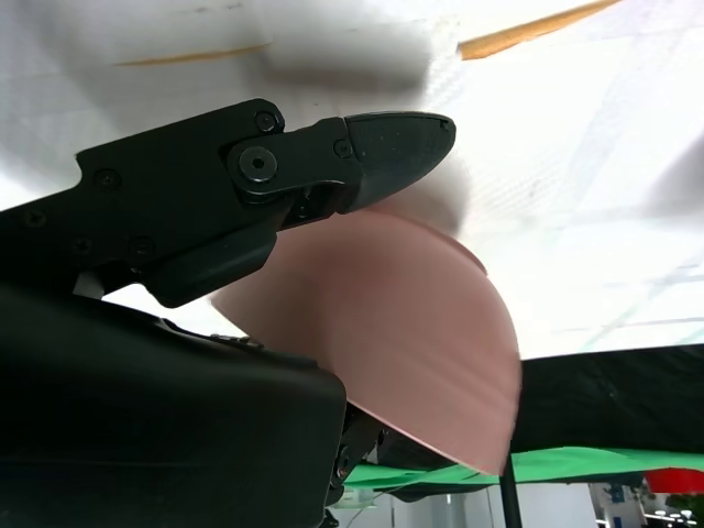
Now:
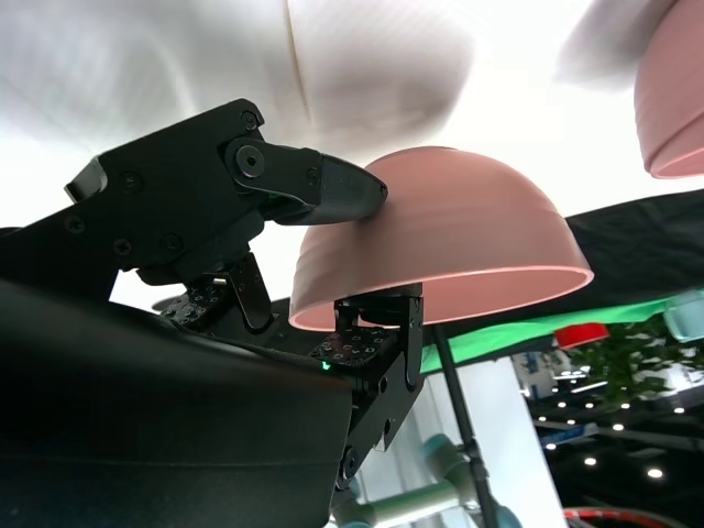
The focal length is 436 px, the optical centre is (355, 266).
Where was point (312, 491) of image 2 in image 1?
on the gripper
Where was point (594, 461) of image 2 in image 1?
out of view
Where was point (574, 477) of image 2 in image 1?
out of view
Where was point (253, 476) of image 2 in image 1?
on the gripper
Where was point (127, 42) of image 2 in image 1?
hidden
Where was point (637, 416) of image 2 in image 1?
out of view
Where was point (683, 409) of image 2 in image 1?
out of view
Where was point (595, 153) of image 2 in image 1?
[701, 285]
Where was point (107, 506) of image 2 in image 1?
on the gripper
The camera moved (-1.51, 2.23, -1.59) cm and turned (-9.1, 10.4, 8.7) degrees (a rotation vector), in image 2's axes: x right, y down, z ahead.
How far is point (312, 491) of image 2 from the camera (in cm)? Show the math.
Match in image 1: it moves with the camera, so can't triangulate
Depth by eye ≈ 8.4 cm
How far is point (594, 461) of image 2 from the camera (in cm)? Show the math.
Match in image 1: out of view, so can't triangulate
Depth by eye ≈ 458.8 cm
